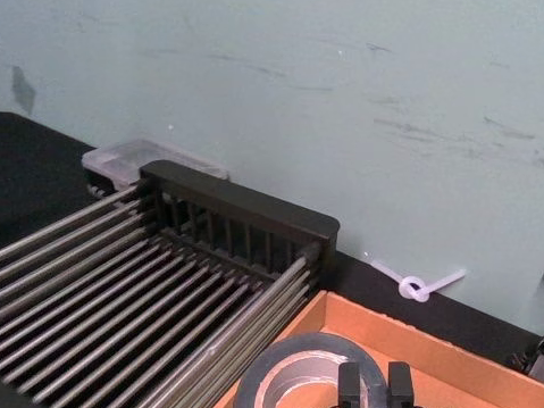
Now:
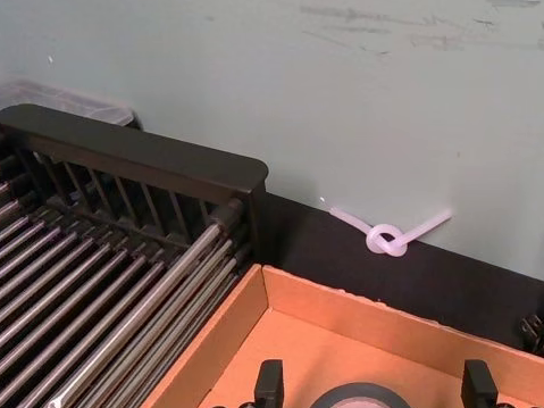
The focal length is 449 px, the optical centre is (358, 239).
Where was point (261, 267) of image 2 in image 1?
[326, 293]
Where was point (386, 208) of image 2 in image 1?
[416, 265]
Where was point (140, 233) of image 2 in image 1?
[231, 261]
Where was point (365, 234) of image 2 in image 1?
[398, 283]
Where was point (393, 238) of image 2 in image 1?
[419, 287]
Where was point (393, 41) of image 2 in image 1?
[436, 148]
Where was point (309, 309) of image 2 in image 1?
[355, 329]
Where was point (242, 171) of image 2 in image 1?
[321, 223]
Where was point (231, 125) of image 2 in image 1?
[305, 190]
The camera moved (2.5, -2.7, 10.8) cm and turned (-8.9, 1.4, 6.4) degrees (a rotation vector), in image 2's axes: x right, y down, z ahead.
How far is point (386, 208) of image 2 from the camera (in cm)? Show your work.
In image 1: (416, 265)
Lens distortion: small
Without the rotation = (416, 265) rotated by (8.9, -1.4, -6.4) degrees = (404, 189)
Shift in y = 189 - 208 = -19 px
Pixels from centre = 189 - 239 = -50 px
Depth = (focal length × move down - pixels from centre × move ahead) / shift = (449 × (-2.7) - (-50) × 10.8) / (-19) = (-1212.3 - (-540)) / (-19) = -672.3 / (-19) = 35.4 cm
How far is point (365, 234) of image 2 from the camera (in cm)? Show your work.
In image 1: (398, 283)
Lens distortion: small
Without the rotation = (398, 283) rotated by (8.9, -1.4, -6.4) degrees = (388, 209)
Shift in y = 209 - 234 = -25 px
Pixels from centre = 209 - 239 = -30 px
Depth = (focal length × move down - pixels from centre × move ahead) / shift = (449 × (-2.7) - (-30) × 10.8) / (-25) = (-1212.3 - (-324)) / (-25) = -888.3 / (-25) = 35.5 cm
